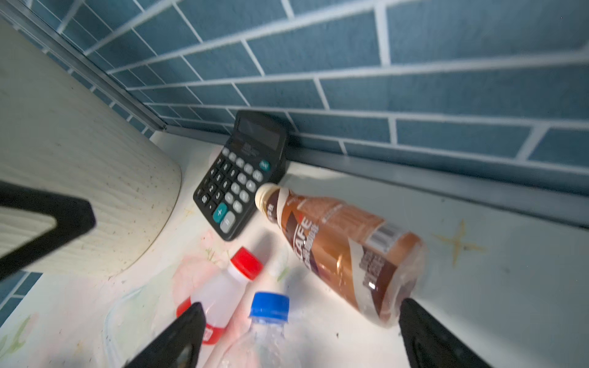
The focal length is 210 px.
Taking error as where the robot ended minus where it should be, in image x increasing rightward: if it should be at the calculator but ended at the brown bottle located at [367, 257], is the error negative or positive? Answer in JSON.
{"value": "positive"}
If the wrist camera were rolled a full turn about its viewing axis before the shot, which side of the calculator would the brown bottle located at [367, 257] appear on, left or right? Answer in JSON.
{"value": "right"}
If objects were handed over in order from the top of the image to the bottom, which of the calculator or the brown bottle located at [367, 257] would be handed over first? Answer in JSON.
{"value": "the calculator"}
